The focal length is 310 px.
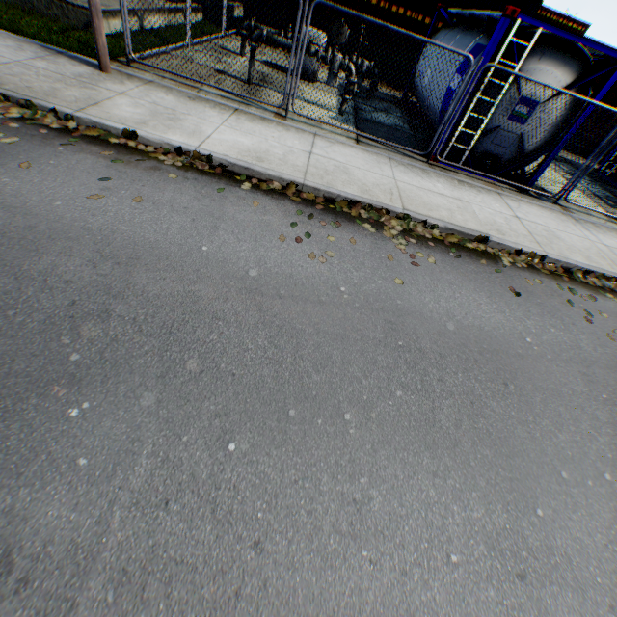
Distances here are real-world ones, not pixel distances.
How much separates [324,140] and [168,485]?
7.31 m

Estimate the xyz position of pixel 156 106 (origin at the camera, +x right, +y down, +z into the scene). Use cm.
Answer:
(-293, -390, 595)

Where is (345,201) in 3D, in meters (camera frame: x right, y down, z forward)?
(0.66, -1.88, 5.46)

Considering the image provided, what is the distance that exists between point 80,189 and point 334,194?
3705mm

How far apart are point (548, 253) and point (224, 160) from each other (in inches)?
247

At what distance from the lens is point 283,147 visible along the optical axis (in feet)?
20.4

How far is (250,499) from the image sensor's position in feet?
6.98

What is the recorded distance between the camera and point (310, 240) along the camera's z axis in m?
4.52

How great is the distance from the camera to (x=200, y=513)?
201 centimetres

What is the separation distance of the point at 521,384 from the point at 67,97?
26.5 ft

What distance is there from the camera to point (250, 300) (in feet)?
11.1

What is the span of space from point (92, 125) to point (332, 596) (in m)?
6.72

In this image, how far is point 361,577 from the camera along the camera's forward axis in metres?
1.99

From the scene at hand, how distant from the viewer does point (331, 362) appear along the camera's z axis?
3.11 metres

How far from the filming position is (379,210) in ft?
18.1

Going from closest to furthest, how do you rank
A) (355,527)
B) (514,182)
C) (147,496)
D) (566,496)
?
(147,496) → (355,527) → (566,496) → (514,182)

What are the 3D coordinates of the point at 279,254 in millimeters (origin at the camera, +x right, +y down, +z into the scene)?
(-389, -709, 4086)

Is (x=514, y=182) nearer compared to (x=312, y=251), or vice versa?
(x=312, y=251)

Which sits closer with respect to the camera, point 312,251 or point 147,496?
point 147,496

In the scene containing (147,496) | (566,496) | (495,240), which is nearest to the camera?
(147,496)

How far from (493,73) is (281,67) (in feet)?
25.9

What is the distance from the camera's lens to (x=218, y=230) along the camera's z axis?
411cm
